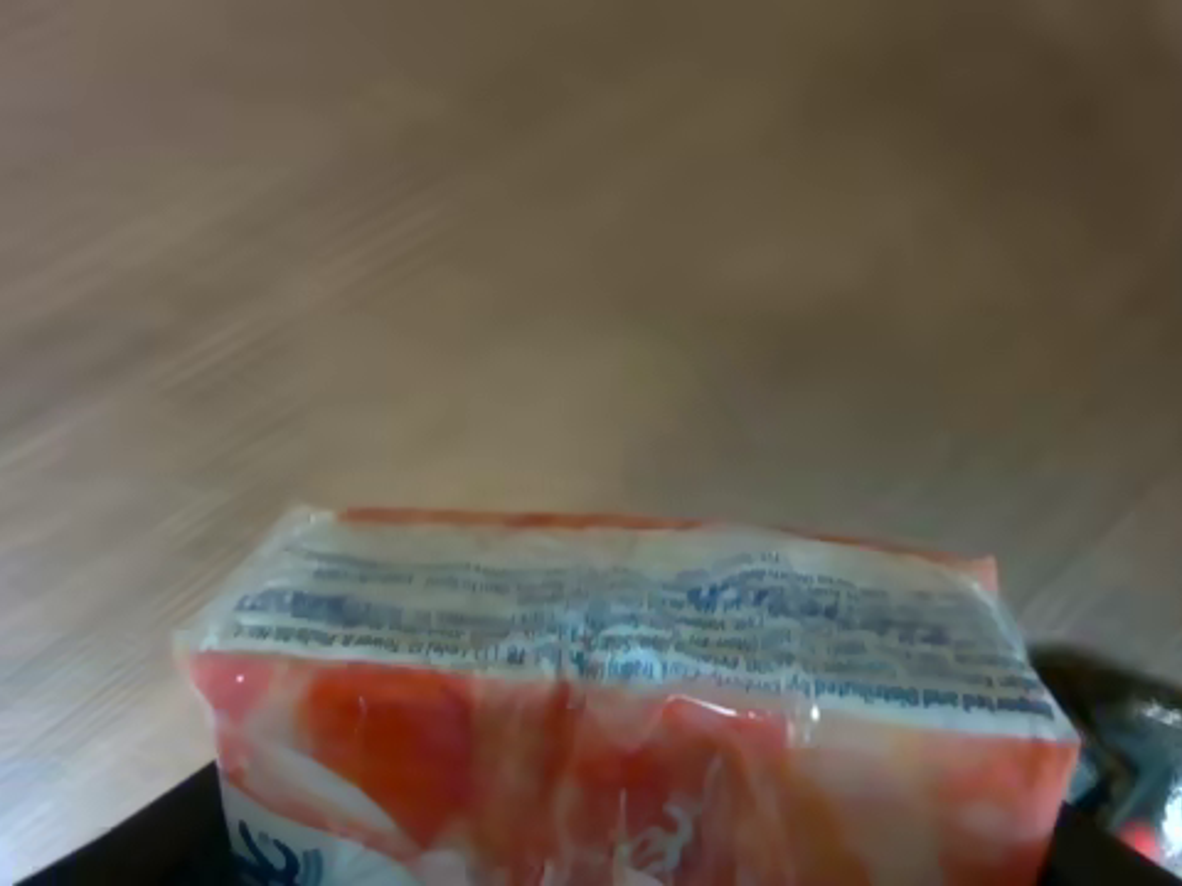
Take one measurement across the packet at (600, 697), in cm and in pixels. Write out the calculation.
Real span ~ 6.8 cm
Edge pixels: (203, 697), (1050, 697)
Span in pixels = 1050 - 203 = 847 px
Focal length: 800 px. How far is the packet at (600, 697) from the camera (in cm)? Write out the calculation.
Distance from the camera = focal length * real span / span in pixels = 800 * 6.8 / 847 = 6.4 cm
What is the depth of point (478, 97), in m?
0.18
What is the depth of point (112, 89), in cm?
16.8
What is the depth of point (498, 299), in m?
0.18
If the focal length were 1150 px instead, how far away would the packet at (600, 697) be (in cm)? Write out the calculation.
Distance from the camera = focal length * real span / span in pixels = 1150 * 6.8 / 847 = 9.2 cm
